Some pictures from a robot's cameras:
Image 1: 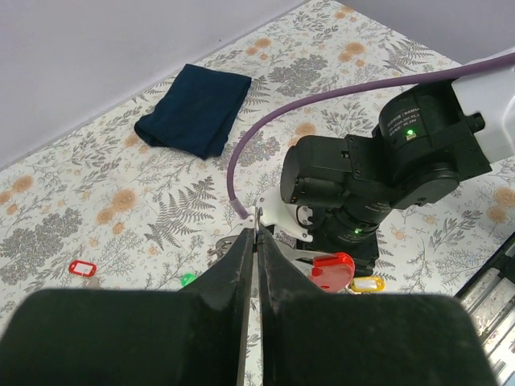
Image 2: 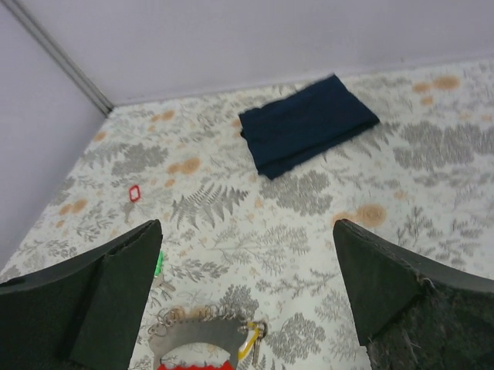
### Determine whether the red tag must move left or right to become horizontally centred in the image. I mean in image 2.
Right.

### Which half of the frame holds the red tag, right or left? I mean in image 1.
Left.

